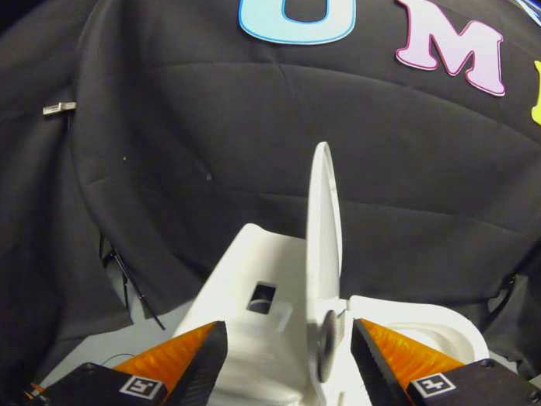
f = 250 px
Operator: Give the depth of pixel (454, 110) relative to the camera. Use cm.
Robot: 52.0 cm.
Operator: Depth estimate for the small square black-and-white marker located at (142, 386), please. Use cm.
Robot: 6.1 cm.
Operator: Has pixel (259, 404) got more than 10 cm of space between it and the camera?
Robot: Yes.
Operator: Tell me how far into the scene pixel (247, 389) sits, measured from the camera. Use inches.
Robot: 8.6 in.
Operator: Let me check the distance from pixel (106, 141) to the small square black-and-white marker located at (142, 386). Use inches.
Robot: 31.9 in.
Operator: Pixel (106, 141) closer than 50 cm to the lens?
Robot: No.
